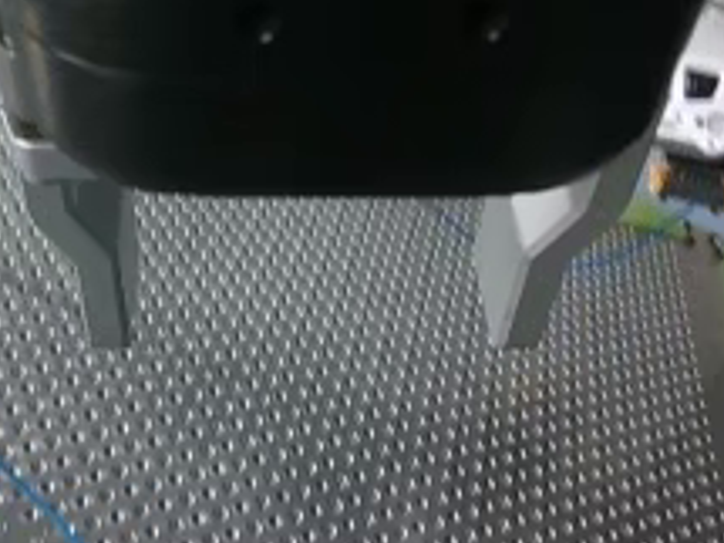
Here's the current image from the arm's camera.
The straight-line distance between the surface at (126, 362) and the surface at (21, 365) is sixty-five millimetres.
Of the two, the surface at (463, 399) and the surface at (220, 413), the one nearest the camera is the surface at (220, 413).
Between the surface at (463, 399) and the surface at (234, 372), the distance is one hundred sixty-five millimetres.
